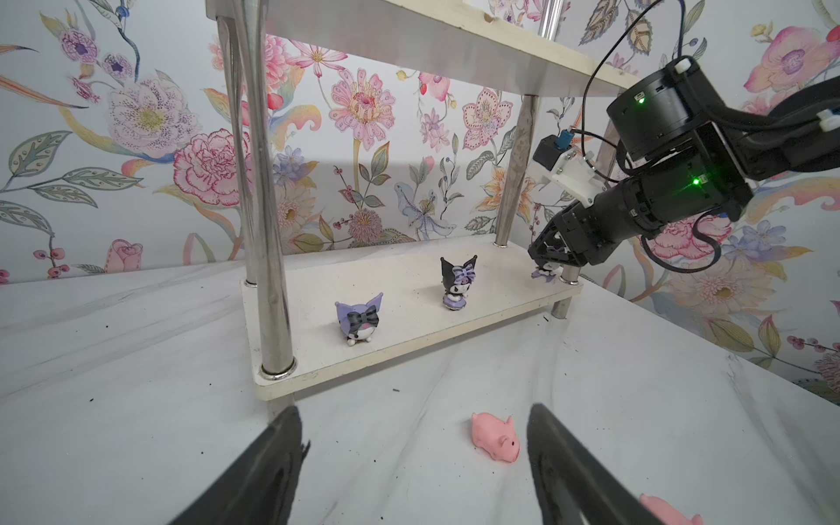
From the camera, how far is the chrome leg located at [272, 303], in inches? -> 9.1 in
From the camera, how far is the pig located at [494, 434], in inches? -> 11.0 in
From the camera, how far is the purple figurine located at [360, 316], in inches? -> 11.2 in
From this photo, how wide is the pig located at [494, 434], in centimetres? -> 4.2 cm
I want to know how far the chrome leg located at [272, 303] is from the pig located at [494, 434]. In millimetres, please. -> 229 mm
